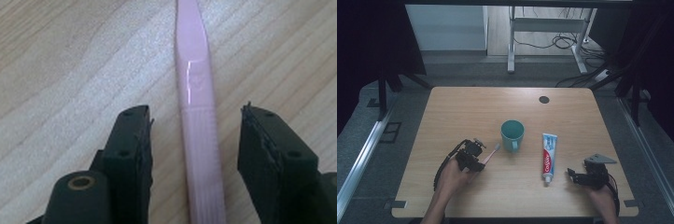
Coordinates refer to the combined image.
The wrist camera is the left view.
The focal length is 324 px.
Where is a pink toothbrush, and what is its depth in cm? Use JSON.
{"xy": [196, 153], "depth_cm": 12.3}
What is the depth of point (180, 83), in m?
0.123
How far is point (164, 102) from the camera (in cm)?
12.3
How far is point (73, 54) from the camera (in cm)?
12.1
